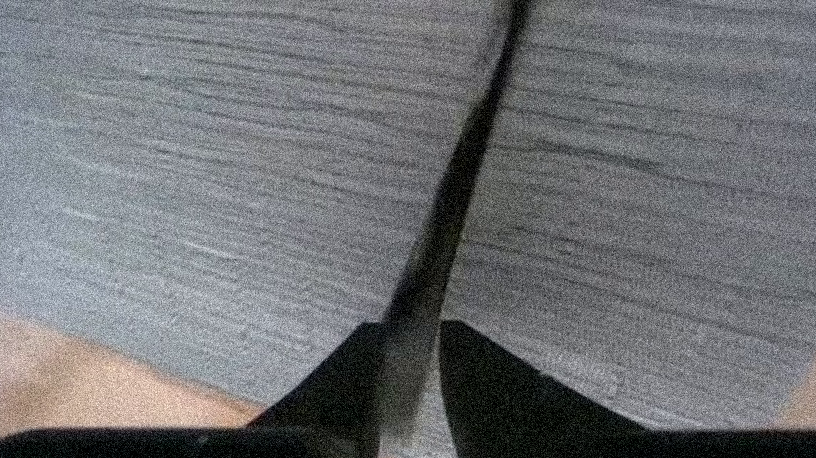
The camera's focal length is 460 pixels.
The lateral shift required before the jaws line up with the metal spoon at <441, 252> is 6 millimeters right.
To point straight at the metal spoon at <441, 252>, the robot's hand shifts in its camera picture up.
